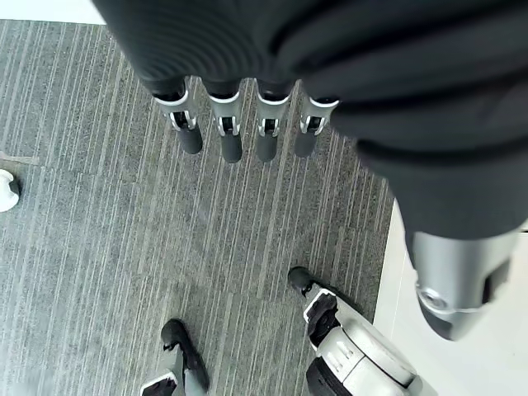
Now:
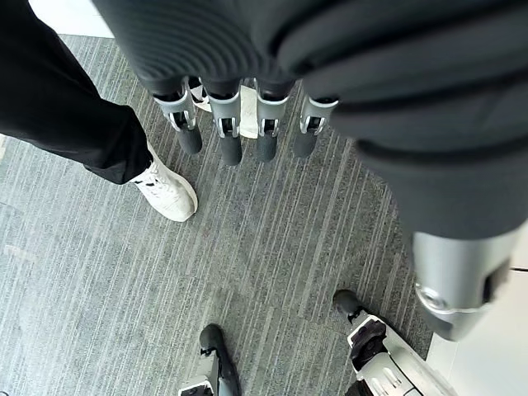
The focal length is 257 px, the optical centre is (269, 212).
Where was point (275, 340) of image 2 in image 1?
[237, 324]
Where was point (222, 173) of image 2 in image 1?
[164, 165]
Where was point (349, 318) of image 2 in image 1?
[303, 292]
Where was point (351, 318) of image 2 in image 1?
[304, 293]
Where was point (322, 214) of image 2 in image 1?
[271, 197]
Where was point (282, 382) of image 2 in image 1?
[248, 362]
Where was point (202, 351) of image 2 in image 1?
[165, 347]
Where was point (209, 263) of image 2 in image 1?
[162, 259]
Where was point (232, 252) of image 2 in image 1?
[185, 245]
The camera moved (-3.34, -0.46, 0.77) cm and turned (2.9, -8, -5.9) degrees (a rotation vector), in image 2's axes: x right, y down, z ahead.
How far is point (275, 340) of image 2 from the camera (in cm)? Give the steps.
Match in image 1: (237, 324)
Lens distortion: small
Corrected for the turn = (237, 324) rotated by (-2.9, 8, 5.9) degrees = (261, 336)
Shift in x = 261 - 275 = -14 px
Pixels from centre = 261 - 269 = -8 px
Depth = (focal length * move right - pixels from centre * move ahead) / shift = (257 * (-3.34) - (-8) * 0.77) / (-14) = (-858.38 - (-6.16)) / (-14) = -852.22 / (-14) = 60.9 cm
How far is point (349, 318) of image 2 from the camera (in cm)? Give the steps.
Match in image 1: (303, 292)
Lens distortion: small
Corrected for the turn = (303, 292) rotated by (-2.9, 8, 5.9) degrees = (332, 314)
Shift in x = 332 - 349 = -17 px
Pixels from centre = 332 - 269 = 63 px
Depth = (focal length * move right - pixels from centre * move ahead) / shift = (257 * (-3.34) - 63 * 0.77) / (-17) = (-858.38 - 48.51) / (-17) = -906.89 / (-17) = 53.3 cm
